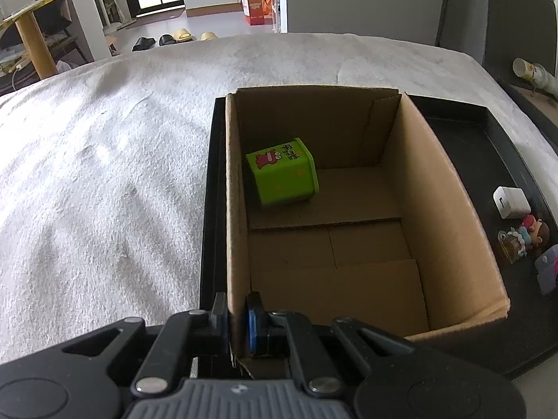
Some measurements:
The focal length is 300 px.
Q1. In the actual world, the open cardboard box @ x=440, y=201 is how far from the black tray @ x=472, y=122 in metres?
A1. 0.285 meters.

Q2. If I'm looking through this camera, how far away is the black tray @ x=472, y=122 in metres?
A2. 0.308 meters.

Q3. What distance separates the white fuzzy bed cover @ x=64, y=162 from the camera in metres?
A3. 0.362 meters.

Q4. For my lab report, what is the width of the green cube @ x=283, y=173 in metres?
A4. 0.047 meters.

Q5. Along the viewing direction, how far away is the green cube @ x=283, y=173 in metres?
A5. 0.211 meters.

